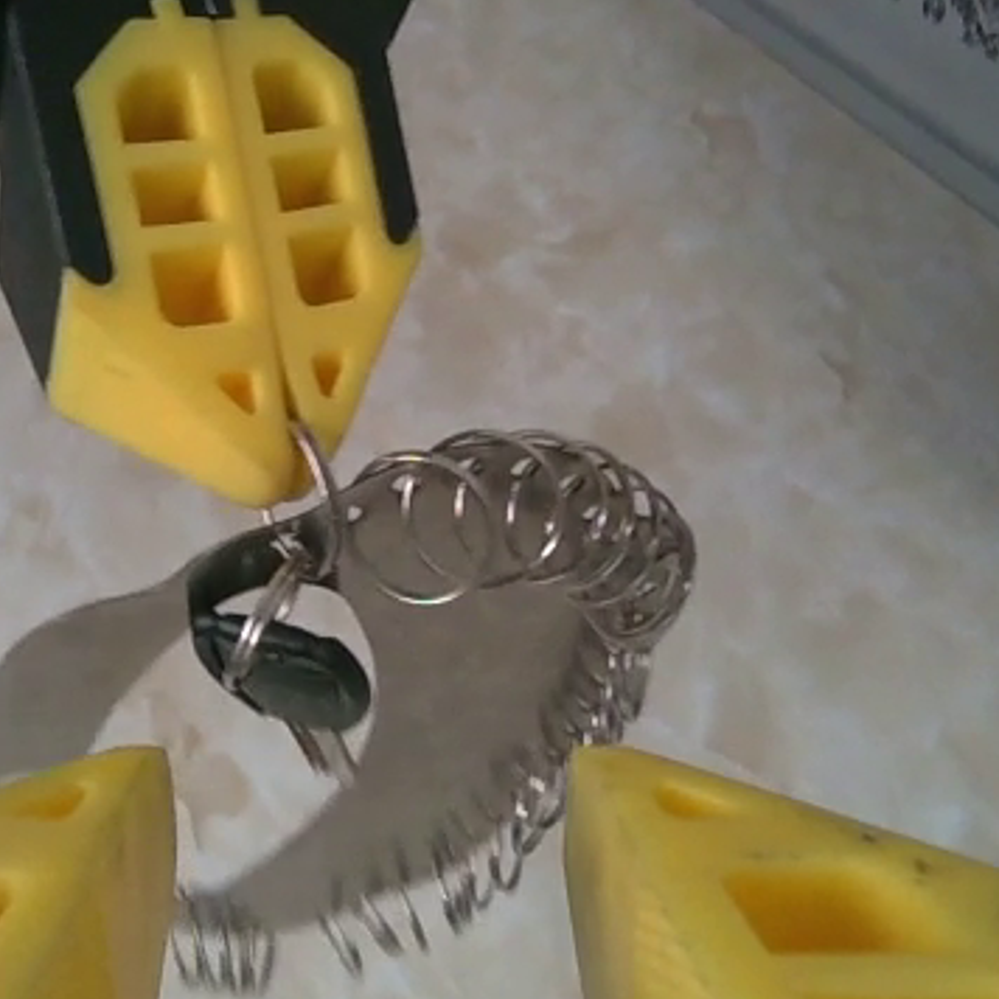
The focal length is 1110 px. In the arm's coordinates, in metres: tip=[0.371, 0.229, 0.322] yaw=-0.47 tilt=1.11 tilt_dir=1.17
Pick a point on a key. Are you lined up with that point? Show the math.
Key: at (282, 669)
Where the gripper would land if it went straight down: below the picture
Offset right in the picture ≈ -0.020 m
Offset up in the picture ≈ 0.035 m
Picture right, in the arm's axes = (cos(yaw), sin(yaw)) = (cos(-0.47), sin(-0.47)) = (0.892, -0.453)
Picture up, in the arm's axes = (-sin(yaw), cos(yaw)) = (0.453, 0.892)
Move = offset right × picture right + offset up × picture up = -0.020 × (0.892, -0.453) + 0.035 × (0.453, 0.892) = (-0.002, 0.040) m
Goal = tip + move = (0.371, 0.229) + (-0.002, 0.040) = (0.369, 0.269) m
Length of the move = √((-0.002)² + 0.040²) = 0.040 m
Lined up (within 0.02 m)? 0.040 ≥ 0.02, so no
